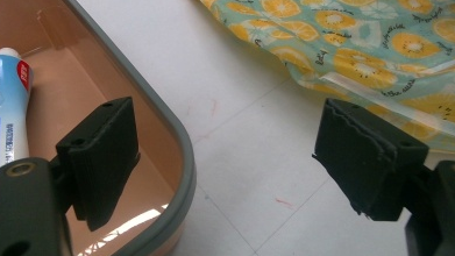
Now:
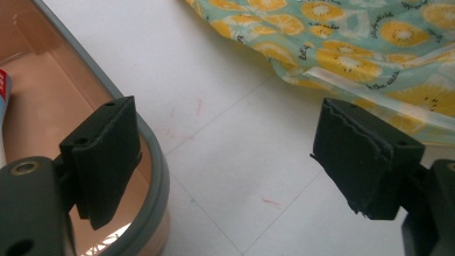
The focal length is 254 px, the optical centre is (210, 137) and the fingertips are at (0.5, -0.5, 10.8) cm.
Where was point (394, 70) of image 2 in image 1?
[410, 78]
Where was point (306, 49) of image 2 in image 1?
[323, 54]
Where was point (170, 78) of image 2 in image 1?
[186, 78]
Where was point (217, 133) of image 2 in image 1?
[231, 133]
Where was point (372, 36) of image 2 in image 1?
[384, 46]
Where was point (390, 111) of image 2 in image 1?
[403, 118]
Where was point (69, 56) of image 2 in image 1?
[91, 51]
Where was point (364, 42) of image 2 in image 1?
[376, 51]
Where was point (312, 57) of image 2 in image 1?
[329, 62]
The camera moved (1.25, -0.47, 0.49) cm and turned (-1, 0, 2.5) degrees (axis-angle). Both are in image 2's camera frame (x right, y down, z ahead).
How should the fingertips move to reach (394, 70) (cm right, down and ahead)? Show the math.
Match in image 1: (410, 78)
Lens distortion: small
Without the rotation = (410, 78) rotated by (1, 0, -2.5) degrees = (408, 65)
Shift in x = 408 - 394 = 14 px
Pixels from centre = 408 - 210 = 198 px
Depth = (focal length * move right - pixels from centre * move ahead) / shift = (254 * 1.25 - 198 * 0.49) / 14 = (317.5 - 97.02) / 14 = 220.48 / 14 = 15.7 cm
Right of the camera: about 11.5 cm
Down from the camera: about -4.2 cm
Offset = (right, down, depth) - fingertips = (11.5, -4.2, 15.7) - (0.5, -0.5, 10.8) = (11.0, -3.7, 4.9) cm
Between the fingers? no
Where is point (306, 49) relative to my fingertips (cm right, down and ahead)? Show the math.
Match in image 1: (323, 54)
Lens distortion: small
Without the rotation = (323, 54) rotated by (1, 0, -2.5) degrees = (320, 44)
Shift in x = 320 - 306 = 14 px
Pixels from centre = 320 - 210 = 110 px
Depth = (focal length * move right - pixels from centre * move ahead) / shift = (254 * 1.25 - 110 * 0.49) / 14 = (317.5 - 53.9) / 14 = 263.6 / 14 = 18.8 cm
Right of the camera = (x - centre x) * depth / focal length = (306 - 210) * 18.8 / 254 = 7.1 cm
Down from the camera = (y - centre y) * depth / focal length = (49 - 137) * 18.8 / 254 = -6.5 cm
Offset = (right, down, depth) - fingertips = (7.1, -6.5, 18.8) - (0.5, -0.5, 10.8) = (6.6, -6.0, 8.0) cm
Between the fingers? no
